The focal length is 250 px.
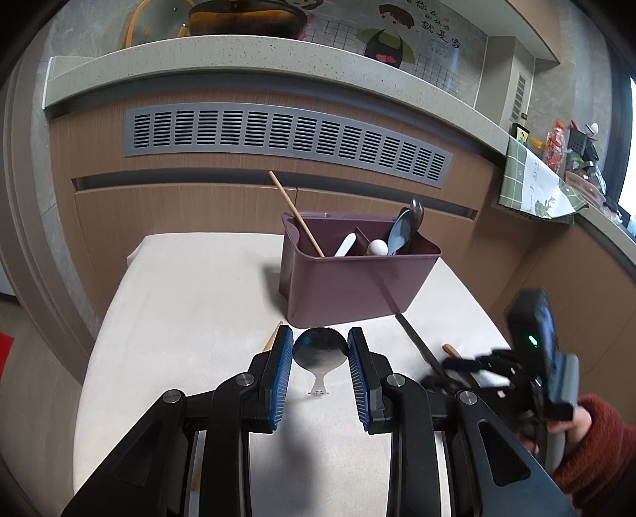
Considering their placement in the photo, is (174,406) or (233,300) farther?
(233,300)

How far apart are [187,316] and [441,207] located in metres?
0.516

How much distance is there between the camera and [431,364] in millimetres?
263

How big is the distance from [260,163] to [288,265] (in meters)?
0.186

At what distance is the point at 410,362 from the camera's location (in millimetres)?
262

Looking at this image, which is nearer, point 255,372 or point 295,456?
point 255,372

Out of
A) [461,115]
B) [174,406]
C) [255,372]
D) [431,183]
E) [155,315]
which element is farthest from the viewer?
[431,183]

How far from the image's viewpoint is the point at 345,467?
0.157 meters

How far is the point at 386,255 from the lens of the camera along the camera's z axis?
0.792 feet

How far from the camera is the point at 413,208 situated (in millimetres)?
299

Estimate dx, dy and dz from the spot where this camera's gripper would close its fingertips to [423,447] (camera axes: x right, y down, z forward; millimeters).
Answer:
(27, 11, -85)

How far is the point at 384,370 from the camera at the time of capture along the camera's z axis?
86 millimetres

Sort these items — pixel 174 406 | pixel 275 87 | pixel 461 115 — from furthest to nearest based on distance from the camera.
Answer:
pixel 461 115 > pixel 275 87 > pixel 174 406

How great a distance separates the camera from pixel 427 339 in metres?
0.298

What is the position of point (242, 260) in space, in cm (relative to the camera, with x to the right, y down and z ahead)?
(-11.4, -1.3, 35.3)

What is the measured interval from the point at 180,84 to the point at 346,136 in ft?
0.896

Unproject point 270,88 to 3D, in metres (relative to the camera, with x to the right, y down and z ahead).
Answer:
(-0.069, -0.260, 0.276)

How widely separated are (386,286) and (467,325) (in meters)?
0.186

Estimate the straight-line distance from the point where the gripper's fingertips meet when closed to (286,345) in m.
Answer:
0.029

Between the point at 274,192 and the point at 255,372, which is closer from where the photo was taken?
the point at 255,372

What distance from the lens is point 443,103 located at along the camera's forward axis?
0.305 m

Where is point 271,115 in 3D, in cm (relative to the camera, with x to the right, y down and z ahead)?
(-6.9, -22.3, 30.2)

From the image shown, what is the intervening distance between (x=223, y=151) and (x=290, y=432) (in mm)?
368

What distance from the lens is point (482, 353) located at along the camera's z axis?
289mm

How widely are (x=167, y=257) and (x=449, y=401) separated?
382mm

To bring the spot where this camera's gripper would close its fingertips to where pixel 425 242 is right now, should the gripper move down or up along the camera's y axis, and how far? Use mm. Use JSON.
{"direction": "up", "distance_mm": 69}

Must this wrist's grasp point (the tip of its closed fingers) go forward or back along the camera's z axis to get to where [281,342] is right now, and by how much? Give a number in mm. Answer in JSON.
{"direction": "back", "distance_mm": 27}
